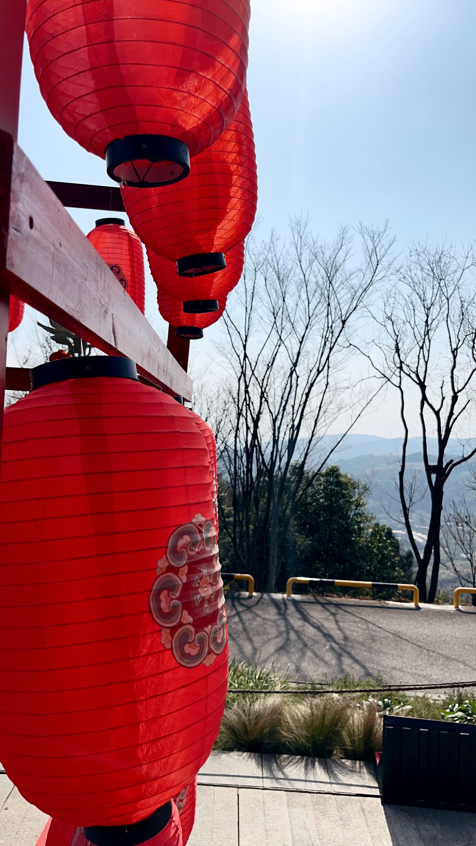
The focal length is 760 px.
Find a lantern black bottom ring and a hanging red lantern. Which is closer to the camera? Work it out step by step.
Lantern black bottom ring: at (147, 161), depth: about 132.1 cm
Hanging red lantern: at (202, 204), depth: about 176.1 cm
Compare the depths: 132.1 < 176.1
Closer: lantern black bottom ring
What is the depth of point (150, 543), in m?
1.14
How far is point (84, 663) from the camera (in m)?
1.09
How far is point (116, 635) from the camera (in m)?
1.09
